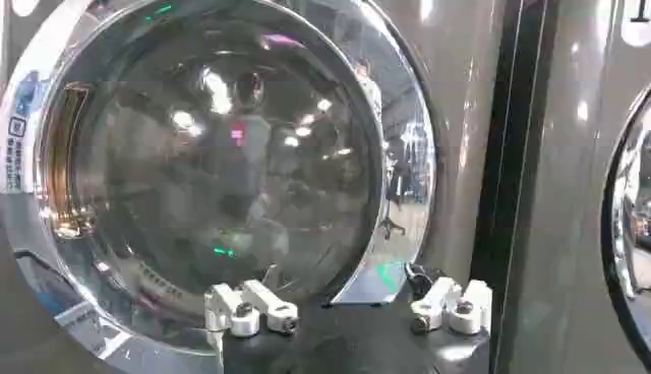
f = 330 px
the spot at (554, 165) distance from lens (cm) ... 46.5
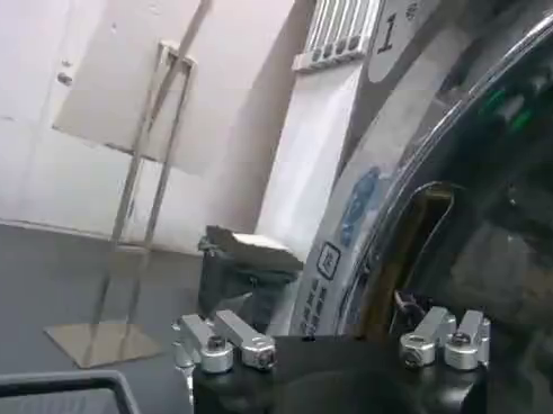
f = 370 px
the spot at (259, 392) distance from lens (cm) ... 11.9
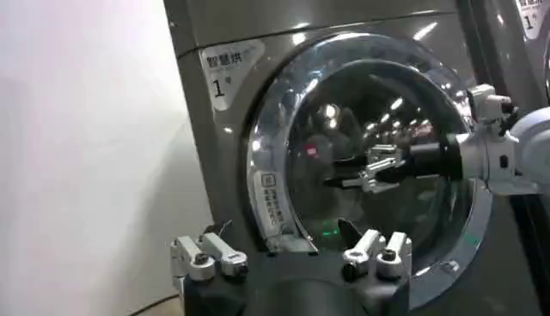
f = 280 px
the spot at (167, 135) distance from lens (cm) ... 124.0
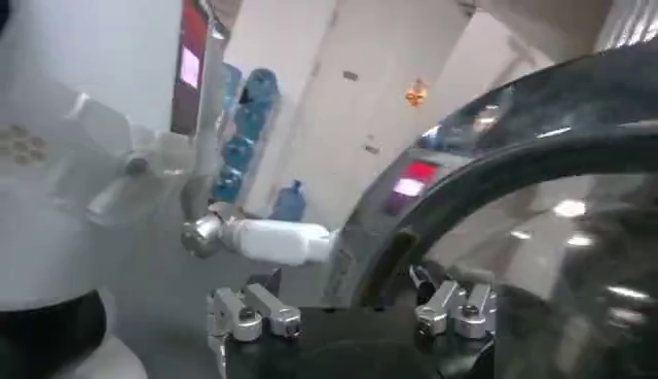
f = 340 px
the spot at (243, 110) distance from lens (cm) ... 230.1
